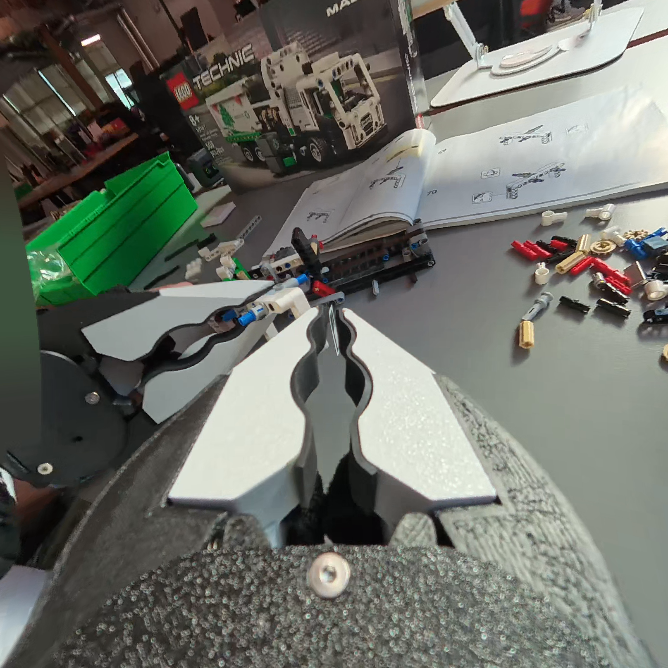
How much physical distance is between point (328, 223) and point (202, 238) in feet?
0.89

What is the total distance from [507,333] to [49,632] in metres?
0.22

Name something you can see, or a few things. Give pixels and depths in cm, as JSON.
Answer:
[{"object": "beam", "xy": [288, 297], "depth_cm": 17.6}, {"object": "half-built dark chassis", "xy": [368, 258], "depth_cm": 28.6}, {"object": "grey table", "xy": [540, 421], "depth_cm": 16.7}, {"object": "green bin", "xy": [123, 223], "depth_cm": 53.9}, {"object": "open instruction booklet", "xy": [518, 172], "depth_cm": 30.7}]

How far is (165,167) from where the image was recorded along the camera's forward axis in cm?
60.5

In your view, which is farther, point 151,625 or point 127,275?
point 127,275

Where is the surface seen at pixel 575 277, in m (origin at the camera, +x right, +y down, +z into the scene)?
(0.154, -0.036, 0.214)

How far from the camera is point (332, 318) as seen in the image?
0.21 m

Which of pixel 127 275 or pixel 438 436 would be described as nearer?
pixel 438 436

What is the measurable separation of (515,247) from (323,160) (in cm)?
36.2

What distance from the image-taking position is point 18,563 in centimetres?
24.7

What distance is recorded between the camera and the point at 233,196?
0.64 metres

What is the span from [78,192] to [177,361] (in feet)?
14.87

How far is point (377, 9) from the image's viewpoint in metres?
0.36

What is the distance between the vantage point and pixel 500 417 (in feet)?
0.58

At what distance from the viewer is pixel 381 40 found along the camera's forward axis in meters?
0.38

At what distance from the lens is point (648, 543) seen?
123mm

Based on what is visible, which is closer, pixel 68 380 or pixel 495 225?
pixel 68 380

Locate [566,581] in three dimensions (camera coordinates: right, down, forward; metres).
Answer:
(0.036, 0.039, 0.051)
